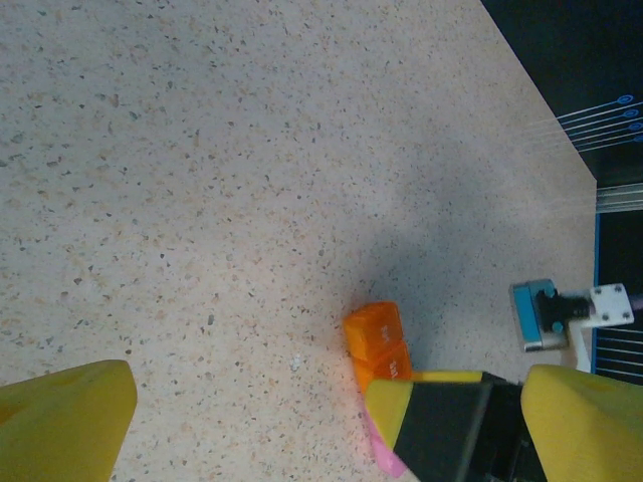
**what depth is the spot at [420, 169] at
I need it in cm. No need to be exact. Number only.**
34

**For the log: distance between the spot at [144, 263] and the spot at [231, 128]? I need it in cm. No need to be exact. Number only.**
9

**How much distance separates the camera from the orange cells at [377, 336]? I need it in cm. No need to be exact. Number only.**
26

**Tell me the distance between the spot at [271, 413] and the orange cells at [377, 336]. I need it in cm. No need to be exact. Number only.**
8

